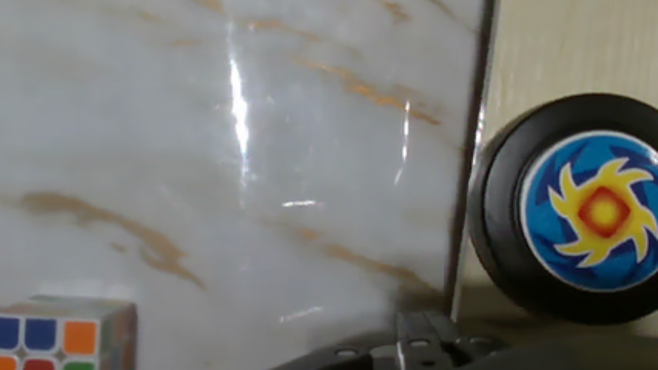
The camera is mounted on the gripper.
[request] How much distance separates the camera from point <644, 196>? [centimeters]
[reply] 22.2 centimetres
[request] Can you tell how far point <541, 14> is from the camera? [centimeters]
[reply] 25.2 centimetres
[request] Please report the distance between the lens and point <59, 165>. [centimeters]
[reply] 38.2 centimetres
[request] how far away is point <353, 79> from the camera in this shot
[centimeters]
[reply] 38.5 centimetres
